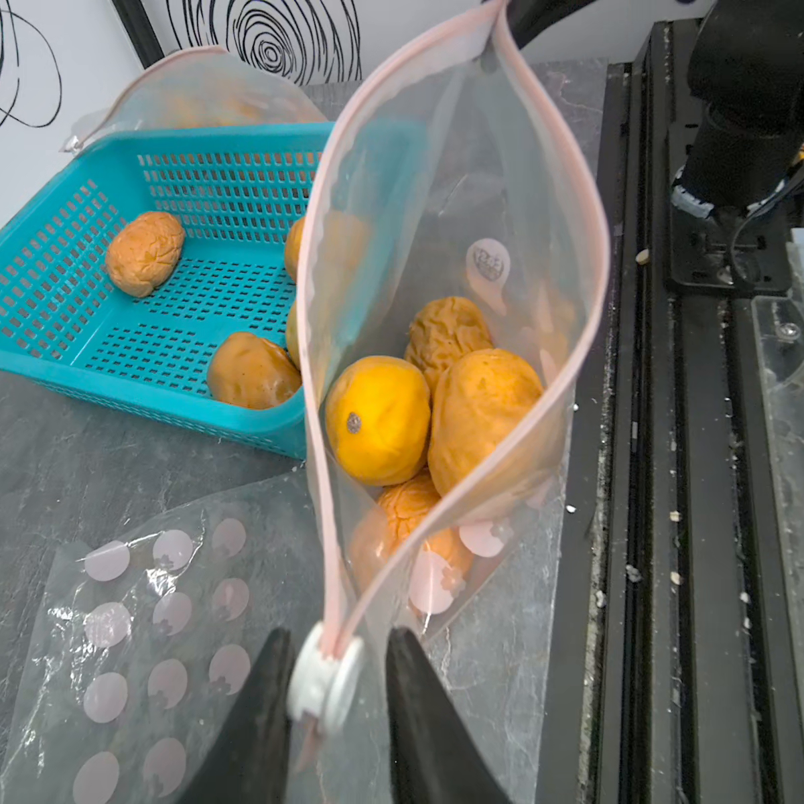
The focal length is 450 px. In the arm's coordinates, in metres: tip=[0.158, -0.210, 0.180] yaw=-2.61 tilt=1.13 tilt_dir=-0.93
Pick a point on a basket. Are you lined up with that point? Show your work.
Basket: pixel (30, 313)
Where the gripper would land, going straight down: (342, 660)
Offset right in the image ≈ -0.311 m
Offset up in the image ≈ 0.287 m
Image right, in the arm's axes = (cos(yaw), sin(yaw)) = (cos(-2.61), sin(-2.61)) = (-0.862, -0.507)
Image up, in the arm's axes = (-sin(yaw), cos(yaw)) = (0.507, -0.862)
Move = offset right * image right + offset up * image up = -0.311 * (-0.862, -0.507) + 0.287 * (0.507, -0.862) = (0.414, -0.090) m
Target = tip + move = (0.158, -0.210) + (0.414, -0.090) = (0.572, -0.300) m
Distance to move = sqrt(0.414^2 + (-0.090)^2) = 0.424 m
Lined up (within 0.02 m)? 0.424 >= 0.02, so no
